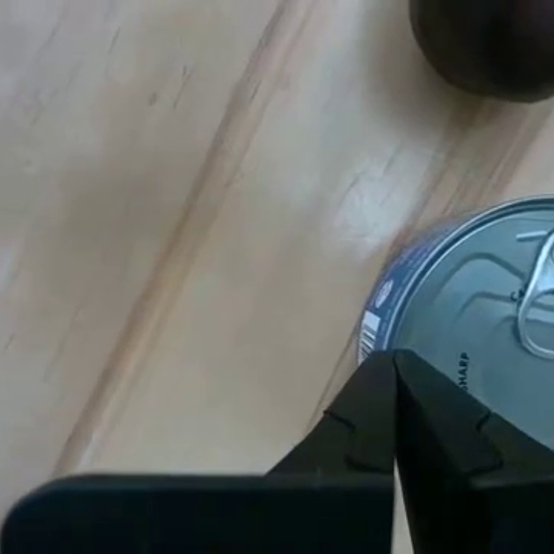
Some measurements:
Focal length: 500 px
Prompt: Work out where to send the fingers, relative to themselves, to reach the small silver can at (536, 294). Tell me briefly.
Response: It's 36 mm right, 11 mm up and 16 mm forward.

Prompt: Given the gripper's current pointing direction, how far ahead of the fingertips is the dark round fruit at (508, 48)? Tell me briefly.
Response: 17 mm along the approach axis.

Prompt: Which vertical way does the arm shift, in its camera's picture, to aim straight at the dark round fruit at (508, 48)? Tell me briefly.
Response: It's up.

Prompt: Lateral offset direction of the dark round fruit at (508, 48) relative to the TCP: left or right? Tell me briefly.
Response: The answer is right.

